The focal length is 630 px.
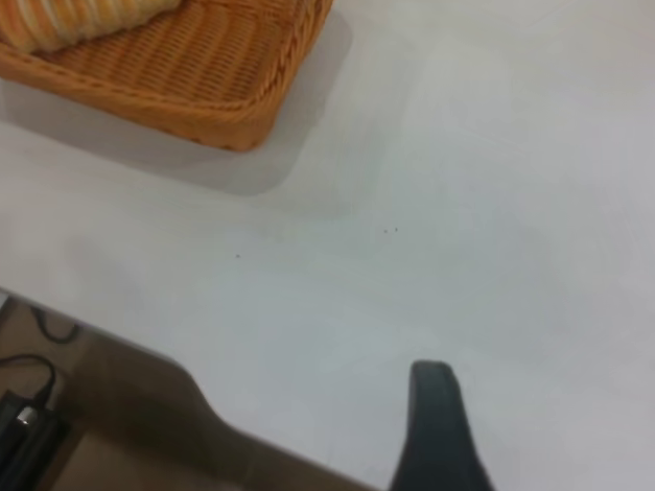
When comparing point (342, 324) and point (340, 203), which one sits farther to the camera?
point (340, 203)

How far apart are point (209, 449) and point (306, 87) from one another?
0.889 m

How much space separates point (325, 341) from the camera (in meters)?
0.431

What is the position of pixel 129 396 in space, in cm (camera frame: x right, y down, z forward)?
(-39.1, 29.8, 125.4)

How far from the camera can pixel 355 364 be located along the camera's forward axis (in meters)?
0.425

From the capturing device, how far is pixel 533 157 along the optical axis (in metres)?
0.502

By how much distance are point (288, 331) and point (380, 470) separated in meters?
0.107

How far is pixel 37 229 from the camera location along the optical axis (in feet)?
1.508

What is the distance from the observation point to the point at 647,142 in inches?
20.11

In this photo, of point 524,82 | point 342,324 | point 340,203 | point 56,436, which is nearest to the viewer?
point 342,324

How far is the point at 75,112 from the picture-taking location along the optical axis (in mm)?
505

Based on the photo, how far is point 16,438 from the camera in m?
1.167

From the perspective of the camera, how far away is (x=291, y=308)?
44.0cm

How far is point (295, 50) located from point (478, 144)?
0.173 meters

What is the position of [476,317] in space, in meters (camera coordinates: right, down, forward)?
(0.103, 0.050, 0.442)

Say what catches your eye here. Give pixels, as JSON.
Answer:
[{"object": "black cable", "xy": [47, 388]}]

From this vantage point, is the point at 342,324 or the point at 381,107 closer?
the point at 342,324

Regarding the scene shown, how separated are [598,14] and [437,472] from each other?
580 mm
